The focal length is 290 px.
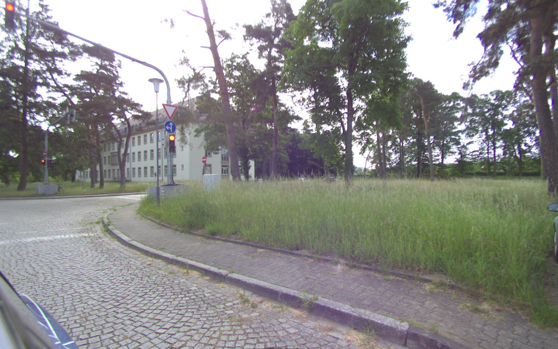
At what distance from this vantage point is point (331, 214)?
589cm

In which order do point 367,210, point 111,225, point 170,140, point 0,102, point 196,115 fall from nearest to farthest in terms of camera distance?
point 367,210, point 111,225, point 196,115, point 0,102, point 170,140

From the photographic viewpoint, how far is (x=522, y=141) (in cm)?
7984

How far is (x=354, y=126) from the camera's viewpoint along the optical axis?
22.3 metres

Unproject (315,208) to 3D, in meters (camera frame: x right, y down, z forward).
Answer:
(0.95, 0.77, 6.67)

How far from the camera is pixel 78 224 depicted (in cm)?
1038

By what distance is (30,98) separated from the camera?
1177 inches

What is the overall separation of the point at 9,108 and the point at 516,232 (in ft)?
138

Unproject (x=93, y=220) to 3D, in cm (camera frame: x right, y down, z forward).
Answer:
(-710, 181, 1136)

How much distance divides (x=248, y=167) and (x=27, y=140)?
22.6 metres

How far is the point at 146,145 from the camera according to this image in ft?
208

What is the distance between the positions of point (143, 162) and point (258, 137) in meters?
42.6

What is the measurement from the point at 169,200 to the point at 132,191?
23.9m

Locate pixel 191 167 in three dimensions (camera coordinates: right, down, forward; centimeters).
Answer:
(-1517, -110, 5296)

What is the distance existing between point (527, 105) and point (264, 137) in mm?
40799

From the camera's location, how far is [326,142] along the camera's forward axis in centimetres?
2127

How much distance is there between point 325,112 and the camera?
20.4 m

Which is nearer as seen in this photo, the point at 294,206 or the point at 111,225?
the point at 294,206

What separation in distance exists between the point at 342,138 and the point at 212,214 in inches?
559

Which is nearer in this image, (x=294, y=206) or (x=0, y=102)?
(x=294, y=206)

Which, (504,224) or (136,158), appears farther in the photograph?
(136,158)

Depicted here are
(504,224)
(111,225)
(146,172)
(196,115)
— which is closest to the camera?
(504,224)

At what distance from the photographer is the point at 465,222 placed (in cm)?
443
